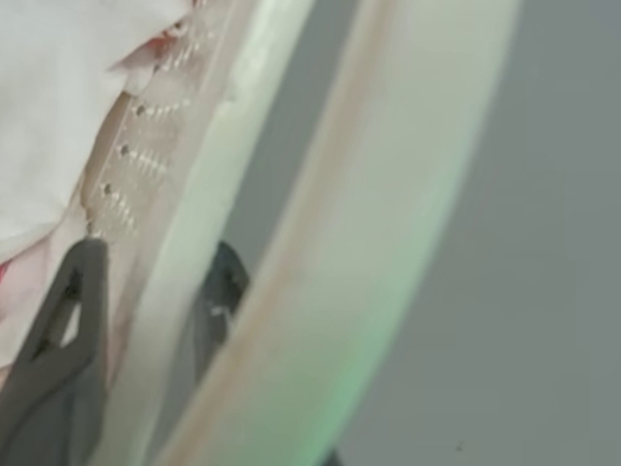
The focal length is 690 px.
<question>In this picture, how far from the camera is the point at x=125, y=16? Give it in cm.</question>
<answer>approx. 19.2 cm</answer>
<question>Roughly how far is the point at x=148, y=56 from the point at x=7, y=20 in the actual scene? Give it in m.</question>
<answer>approx. 0.043 m</answer>
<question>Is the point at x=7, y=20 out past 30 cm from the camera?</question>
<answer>no</answer>
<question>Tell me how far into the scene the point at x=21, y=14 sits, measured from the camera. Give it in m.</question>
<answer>approx. 0.180 m</answer>
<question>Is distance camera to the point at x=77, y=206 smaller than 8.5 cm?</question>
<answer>no</answer>
